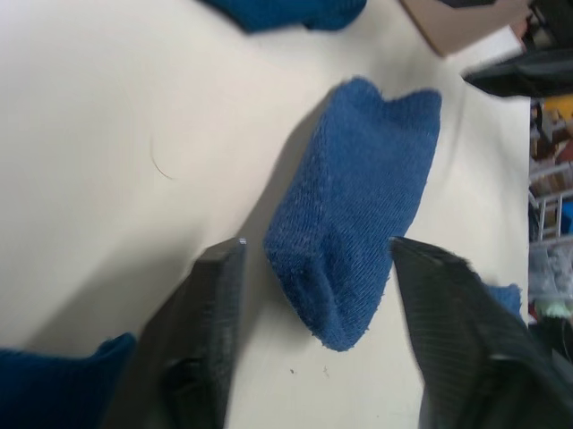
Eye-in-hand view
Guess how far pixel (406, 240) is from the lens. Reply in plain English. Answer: Around 9.9 centimetres.
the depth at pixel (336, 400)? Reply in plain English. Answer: Roughly 13.7 centimetres.
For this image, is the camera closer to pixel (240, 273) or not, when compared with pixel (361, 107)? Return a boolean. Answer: True
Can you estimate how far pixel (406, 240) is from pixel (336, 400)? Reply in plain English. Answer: Straight line: 7.8 centimetres.
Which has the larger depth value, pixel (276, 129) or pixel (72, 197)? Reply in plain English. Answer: That's pixel (276, 129).
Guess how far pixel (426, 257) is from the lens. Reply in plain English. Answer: 8.1 centimetres.
